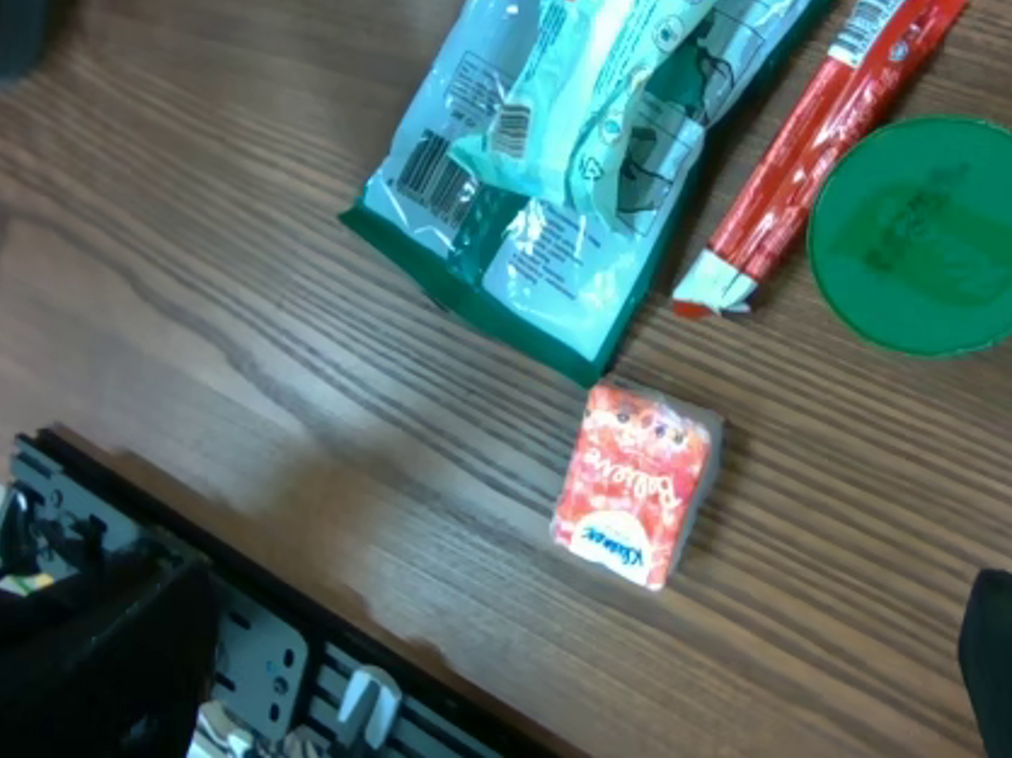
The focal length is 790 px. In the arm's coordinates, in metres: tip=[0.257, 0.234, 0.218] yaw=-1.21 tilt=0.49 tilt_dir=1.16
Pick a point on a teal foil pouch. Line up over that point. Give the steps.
Teal foil pouch: pixel (596, 93)
Going straight down, the gripper lands at: (798, 357)
Offset right in the image ≈ -0.068 m
Offset up in the image ≈ 0.098 m
Image right, in the arm's axes = (cos(yaw), sin(yaw)) = (cos(-1.21), sin(-1.21)) = (0.353, -0.936)
Image up, in the arm's axes = (-sin(yaw), cos(yaw)) = (0.936, 0.353)
Move = offset right * image right + offset up * image up = -0.068 * (0.353, -0.936) + 0.098 * (0.936, 0.353) = (0.068, 0.098) m
Target = tip + move = (0.257, 0.234) + (0.068, 0.098) = (0.325, 0.332) m
Length of the move = sqrt(0.068^2 + 0.098^2) = 0.119 m
Lined up to begin with (within 0.02 m)? 0.119 >= 0.02, so no
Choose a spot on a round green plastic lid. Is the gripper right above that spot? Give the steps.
Round green plastic lid: pixel (940, 233)
Going straight down, the gripper lands at: (798, 357)
Offset right in the image ≈ 0.045 m
Offset up in the image ≈ 0.047 m
Image right, in the arm's axes = (cos(yaw), sin(yaw)) = (cos(-1.21), sin(-1.21)) = (0.353, -0.936)
Image up, in the arm's axes = (-sin(yaw), cos(yaw)) = (0.936, 0.353)
Move = offset right * image right + offset up * image up = 0.045 * (0.353, -0.936) + 0.047 * (0.936, 0.353) = (0.060, -0.026) m
Target = tip + move = (0.257, 0.234) + (0.060, -0.026) = (0.317, 0.208) m
Length of the move = sqrt(0.060^2 + (-0.026)^2) = 0.065 m
Lined up (within 0.02 m)? 0.065 >= 0.02, so no
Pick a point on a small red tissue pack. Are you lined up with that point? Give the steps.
Small red tissue pack: pixel (640, 487)
Going straight down, the gripper lands at: (798, 357)
Offset right in the image ≈ -0.058 m
Offset up in the image ≈ -0.053 m
Image right, in the arm's axes = (cos(yaw), sin(yaw)) = (cos(-1.21), sin(-1.21)) = (0.353, -0.936)
Image up, in the arm's axes = (-sin(yaw), cos(yaw)) = (0.936, 0.353)
Move = offset right * image right + offset up * image up = -0.058 * (0.353, -0.936) + (-0.053) * (0.936, 0.353) = (-0.070, 0.036) m
Target = tip + move = (0.257, 0.234) + (-0.070, 0.036) = (0.187, 0.270) m
Length of the move = sqrt((-0.070)^2 + 0.036^2) = 0.079 m
Lined up (within 0.02 m)? 0.079 >= 0.02, so no
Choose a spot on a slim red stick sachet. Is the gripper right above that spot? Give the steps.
Slim red stick sachet: pixel (819, 134)
Going straight down, the gripper lands at: (798, 357)
Offset right in the image ≈ 0.006 m
Offset up in the image ≈ 0.085 m
Image right, in the arm's axes = (cos(yaw), sin(yaw)) = (cos(-1.21), sin(-1.21)) = (0.353, -0.936)
Image up, in the arm's axes = (-sin(yaw), cos(yaw)) = (0.936, 0.353)
Move = offset right * image right + offset up * image up = 0.006 * (0.353, -0.936) + 0.085 * (0.936, 0.353) = (0.082, 0.024) m
Target = tip + move = (0.257, 0.234) + (0.082, 0.024) = (0.339, 0.258) m
Length of the move = sqrt(0.082^2 + 0.024^2) = 0.085 m
Lined up (within 0.02 m)? 0.085 >= 0.02, so no
